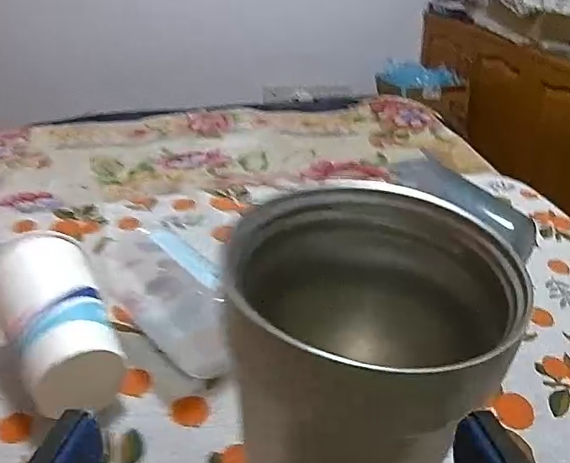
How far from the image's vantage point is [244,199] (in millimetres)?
449

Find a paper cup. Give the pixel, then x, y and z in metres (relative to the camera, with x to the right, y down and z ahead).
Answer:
[52, 316], at (-0.112, 0.039, 0.229)

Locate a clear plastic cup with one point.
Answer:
[176, 299]

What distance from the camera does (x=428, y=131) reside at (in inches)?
53.20

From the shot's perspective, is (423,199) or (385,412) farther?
(423,199)

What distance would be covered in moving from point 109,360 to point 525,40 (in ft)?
6.207

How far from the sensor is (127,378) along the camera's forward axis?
10.59 inches

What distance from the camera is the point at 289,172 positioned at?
1.152m

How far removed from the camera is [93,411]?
0.796 feet

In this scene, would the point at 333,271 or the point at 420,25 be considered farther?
the point at 420,25

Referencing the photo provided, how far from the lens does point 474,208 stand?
1.119ft

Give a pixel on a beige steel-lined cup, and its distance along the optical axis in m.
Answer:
(353,384), 0.110 m

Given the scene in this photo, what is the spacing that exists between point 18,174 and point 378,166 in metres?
0.837

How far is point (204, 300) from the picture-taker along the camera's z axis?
0.256 metres

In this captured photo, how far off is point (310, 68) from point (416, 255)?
224.3cm

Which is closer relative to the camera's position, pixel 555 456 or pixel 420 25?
pixel 555 456

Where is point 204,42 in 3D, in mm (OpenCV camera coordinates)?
(-340, -810, 2088)

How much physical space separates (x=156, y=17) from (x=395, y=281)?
2087 millimetres

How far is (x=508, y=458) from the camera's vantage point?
0.277ft

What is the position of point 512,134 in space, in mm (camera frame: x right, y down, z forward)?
(847, -377, 1786)
